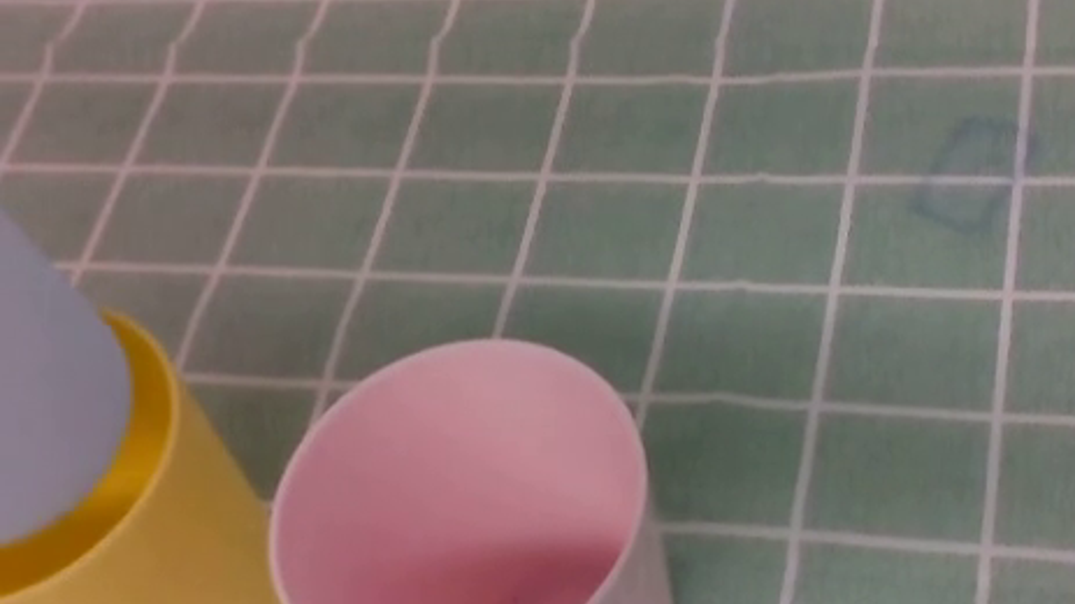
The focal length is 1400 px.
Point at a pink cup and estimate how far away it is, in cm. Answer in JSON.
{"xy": [467, 554], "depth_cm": 35.3}
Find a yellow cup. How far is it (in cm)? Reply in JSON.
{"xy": [142, 595], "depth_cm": 32.3}
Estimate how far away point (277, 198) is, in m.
0.48
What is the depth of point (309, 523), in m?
0.30
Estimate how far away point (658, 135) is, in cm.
46.7
